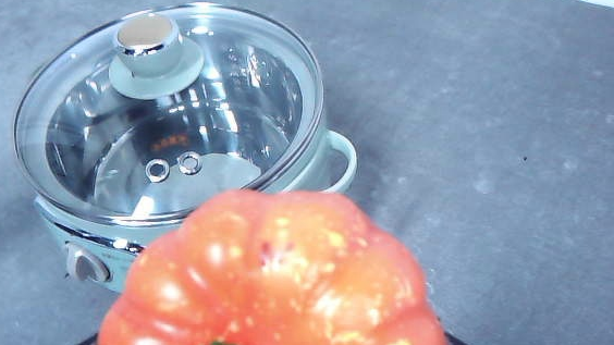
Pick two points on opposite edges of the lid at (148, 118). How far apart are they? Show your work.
Real span ≈ 24.0 cm
Endpoints: (21, 162), (315, 61)
Span in pixels = √((315 − 21)² + (162 − 61)²) = 311 px
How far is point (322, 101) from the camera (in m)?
0.372
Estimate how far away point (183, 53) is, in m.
0.350
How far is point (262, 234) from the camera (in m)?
0.102
